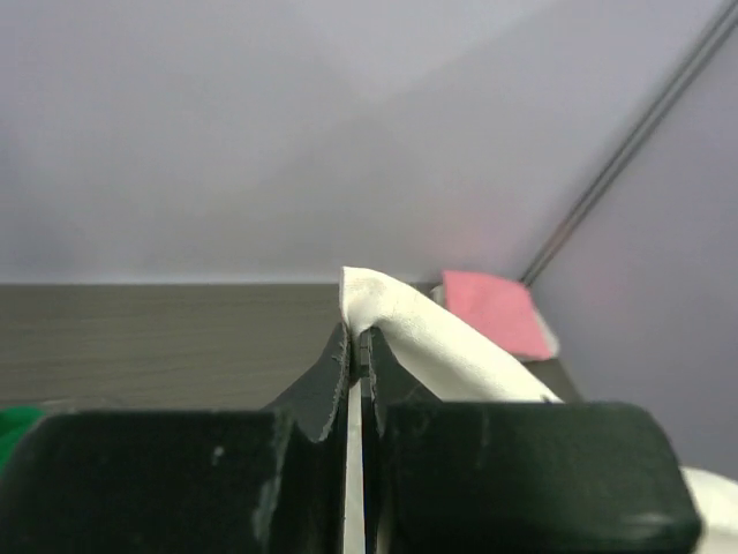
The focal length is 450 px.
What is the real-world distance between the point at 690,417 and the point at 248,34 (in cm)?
95.2

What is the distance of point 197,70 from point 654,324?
89.8 centimetres

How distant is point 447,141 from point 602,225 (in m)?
0.42

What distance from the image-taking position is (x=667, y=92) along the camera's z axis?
813 millimetres

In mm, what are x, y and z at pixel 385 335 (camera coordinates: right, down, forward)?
(5, 19, 153)

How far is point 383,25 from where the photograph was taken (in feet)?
1.99

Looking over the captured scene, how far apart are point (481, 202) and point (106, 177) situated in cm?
67.5

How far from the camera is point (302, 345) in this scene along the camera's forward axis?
32.62 inches

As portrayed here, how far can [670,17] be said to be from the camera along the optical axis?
71.1cm

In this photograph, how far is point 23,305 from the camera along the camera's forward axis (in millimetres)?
736

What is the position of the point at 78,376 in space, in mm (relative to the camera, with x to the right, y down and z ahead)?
(-442, 148, 680)

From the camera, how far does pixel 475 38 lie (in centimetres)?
65.5

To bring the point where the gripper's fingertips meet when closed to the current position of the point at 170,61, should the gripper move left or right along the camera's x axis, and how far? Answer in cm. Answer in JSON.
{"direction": "left", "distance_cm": 25.2}

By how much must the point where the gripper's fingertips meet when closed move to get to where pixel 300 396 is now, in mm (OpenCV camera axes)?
(-10, 4, -63)

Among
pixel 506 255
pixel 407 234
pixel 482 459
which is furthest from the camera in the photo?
pixel 506 255

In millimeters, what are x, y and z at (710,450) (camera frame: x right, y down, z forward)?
(592, 297, 778)

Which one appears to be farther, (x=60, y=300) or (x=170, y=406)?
(x=60, y=300)

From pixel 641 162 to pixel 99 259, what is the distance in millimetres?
1020

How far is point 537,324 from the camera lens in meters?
0.97

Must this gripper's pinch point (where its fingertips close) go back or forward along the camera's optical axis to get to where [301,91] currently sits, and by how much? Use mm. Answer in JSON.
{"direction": "forward", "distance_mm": 500}

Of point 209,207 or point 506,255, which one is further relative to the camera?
point 506,255

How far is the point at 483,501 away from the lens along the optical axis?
30 millimetres

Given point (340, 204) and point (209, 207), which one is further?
point (340, 204)

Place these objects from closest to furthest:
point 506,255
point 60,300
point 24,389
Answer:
1. point 24,389
2. point 60,300
3. point 506,255

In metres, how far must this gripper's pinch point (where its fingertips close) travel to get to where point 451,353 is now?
0.03

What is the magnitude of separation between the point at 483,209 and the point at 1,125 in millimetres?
807

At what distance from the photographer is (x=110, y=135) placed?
62.5 centimetres
